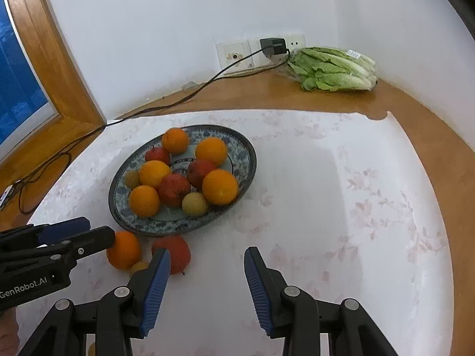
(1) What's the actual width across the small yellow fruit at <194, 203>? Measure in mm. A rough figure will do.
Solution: 23 mm
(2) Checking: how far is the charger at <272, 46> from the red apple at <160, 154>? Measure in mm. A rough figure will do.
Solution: 386 mm
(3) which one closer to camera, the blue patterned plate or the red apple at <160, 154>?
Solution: The blue patterned plate
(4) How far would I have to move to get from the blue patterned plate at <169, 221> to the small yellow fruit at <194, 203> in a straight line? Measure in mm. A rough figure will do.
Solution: 36 mm
